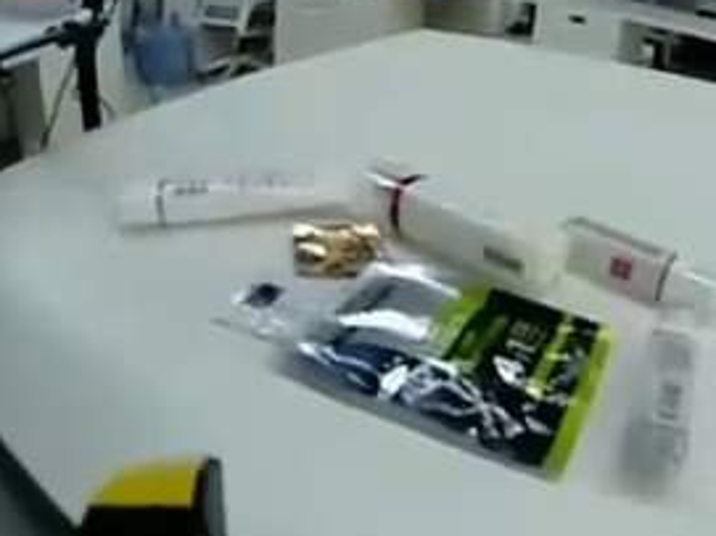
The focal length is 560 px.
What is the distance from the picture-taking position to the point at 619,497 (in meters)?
0.21

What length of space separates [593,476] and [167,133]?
560mm

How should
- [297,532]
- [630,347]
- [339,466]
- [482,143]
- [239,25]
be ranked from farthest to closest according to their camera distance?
[239,25], [482,143], [630,347], [339,466], [297,532]

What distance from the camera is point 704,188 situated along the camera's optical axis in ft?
1.54

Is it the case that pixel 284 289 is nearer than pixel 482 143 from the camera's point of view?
Yes

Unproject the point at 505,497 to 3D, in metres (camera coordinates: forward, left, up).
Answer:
(0.216, -0.056, -0.099)

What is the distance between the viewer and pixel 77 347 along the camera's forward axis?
0.31 metres

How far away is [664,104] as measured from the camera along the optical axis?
742 millimetres

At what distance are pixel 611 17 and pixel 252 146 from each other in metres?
2.09

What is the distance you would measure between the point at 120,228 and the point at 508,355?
0.32 metres

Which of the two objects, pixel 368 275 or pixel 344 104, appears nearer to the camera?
pixel 368 275

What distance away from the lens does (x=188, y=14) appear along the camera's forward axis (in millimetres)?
3335

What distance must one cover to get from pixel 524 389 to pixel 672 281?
0.13m

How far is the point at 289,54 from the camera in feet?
9.98

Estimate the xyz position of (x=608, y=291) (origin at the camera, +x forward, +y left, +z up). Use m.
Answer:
(0.337, -0.163, -0.018)

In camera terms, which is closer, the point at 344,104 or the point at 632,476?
the point at 632,476

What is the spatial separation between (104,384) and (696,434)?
12.16 inches

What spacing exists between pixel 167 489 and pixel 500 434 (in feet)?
0.59

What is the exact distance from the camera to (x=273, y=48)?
11.208ft

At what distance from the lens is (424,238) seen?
383 mm

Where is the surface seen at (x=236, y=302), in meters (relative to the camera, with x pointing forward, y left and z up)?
(0.341, 0.077, -0.022)

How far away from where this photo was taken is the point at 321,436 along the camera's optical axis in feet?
0.83

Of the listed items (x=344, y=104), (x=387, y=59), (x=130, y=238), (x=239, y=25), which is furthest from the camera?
(x=239, y=25)
